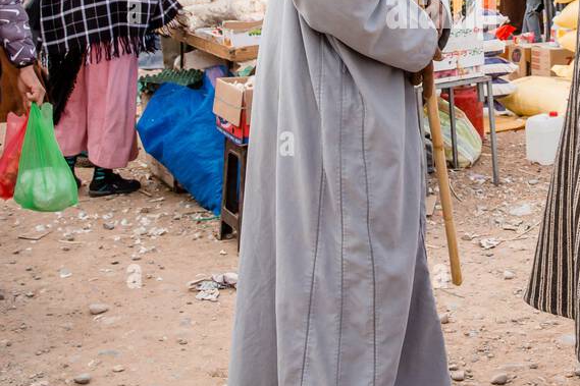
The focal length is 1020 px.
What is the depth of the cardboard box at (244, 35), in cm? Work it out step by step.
Edge pixels: (220, 29), (262, 29)
Actual size ≈ 23.0 cm
Size in pixels = 262 - 220 = 42 px
Distance = focal length · actual size / size in pixels = 1020 · 23.0 / 42 = 558.6 cm
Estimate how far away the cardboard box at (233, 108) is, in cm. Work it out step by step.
Edge pixels: (244, 78), (239, 140)
Actual size ≈ 29.6 cm
Size in pixels = √((244 - 239)² + (140 - 78)²) = 62 px
Distance = focal length · actual size / size in pixels = 1020 · 29.6 / 62 = 487.0 cm
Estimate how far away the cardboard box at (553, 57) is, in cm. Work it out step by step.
Edge pixels: (529, 58), (572, 58)
Actual size ≈ 32.2 cm
Size in pixels = 572 - 529 = 43 px
Distance = focal length · actual size / size in pixels = 1020 · 32.2 / 43 = 763.8 cm
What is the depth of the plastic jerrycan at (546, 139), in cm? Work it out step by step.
Edge pixels: (543, 113), (543, 166)
Actual size ≈ 33.6 cm
Size in pixels = 166 - 113 = 53 px
Distance = focal length · actual size / size in pixels = 1020 · 33.6 / 53 = 646.6 cm
